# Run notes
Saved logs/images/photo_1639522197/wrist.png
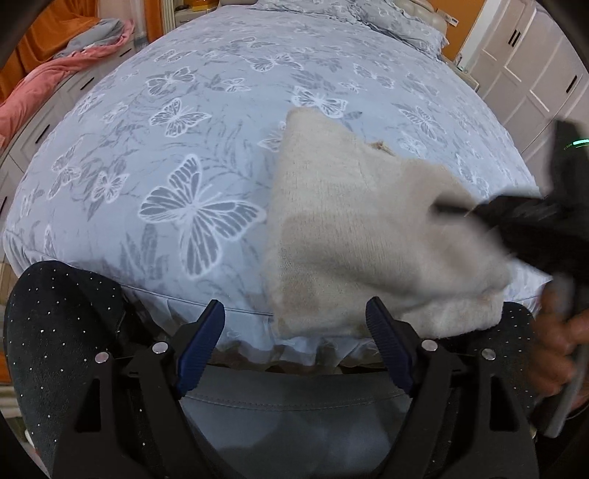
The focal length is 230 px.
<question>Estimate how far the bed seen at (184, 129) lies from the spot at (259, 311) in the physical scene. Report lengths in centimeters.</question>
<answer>30.1</answer>
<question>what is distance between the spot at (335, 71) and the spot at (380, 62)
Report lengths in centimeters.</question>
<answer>30.8</answer>
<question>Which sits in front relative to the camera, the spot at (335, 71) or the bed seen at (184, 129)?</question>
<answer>bed seen at (184, 129)</answer>
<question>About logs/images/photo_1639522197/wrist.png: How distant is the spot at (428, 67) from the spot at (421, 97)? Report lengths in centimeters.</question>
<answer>65.4</answer>
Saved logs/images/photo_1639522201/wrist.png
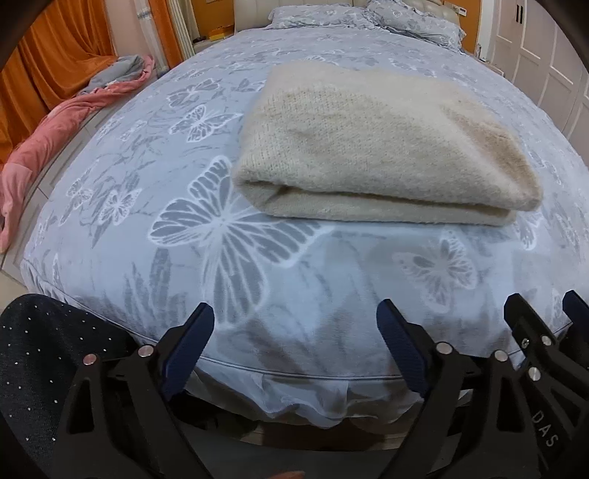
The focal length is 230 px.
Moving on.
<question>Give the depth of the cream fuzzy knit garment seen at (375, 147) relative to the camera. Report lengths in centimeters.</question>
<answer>12.4</answer>
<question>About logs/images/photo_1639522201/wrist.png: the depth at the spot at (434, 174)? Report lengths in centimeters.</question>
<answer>11.8</answer>
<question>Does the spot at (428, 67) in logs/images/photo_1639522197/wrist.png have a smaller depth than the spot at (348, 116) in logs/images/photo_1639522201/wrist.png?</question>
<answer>no</answer>
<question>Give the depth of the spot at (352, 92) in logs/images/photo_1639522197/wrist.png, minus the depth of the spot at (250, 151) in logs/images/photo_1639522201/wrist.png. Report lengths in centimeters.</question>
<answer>29.6</answer>
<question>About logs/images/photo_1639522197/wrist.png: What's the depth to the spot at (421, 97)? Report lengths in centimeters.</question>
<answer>51.2</answer>
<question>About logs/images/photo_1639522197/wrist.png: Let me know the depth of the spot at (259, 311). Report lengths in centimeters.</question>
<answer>23.4</answer>
